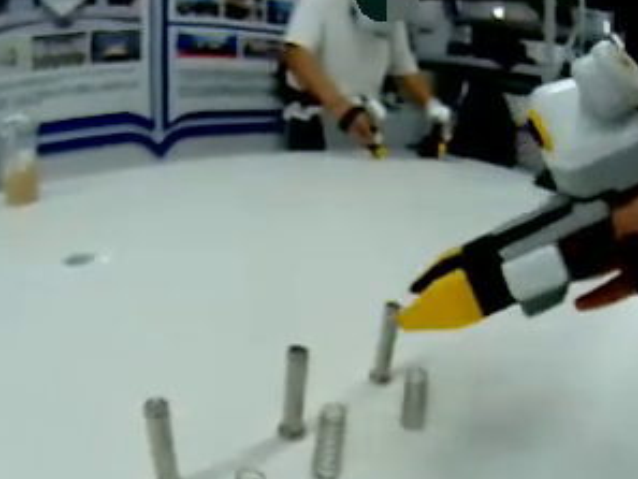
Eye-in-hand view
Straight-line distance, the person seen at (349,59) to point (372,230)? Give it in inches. 43.0 in
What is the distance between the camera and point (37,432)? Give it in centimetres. 21.7 cm
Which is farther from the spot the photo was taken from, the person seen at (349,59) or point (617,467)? the person seen at (349,59)
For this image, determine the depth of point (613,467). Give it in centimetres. 23.1 cm
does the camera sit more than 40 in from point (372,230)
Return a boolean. false
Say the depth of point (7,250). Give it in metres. 0.503 m
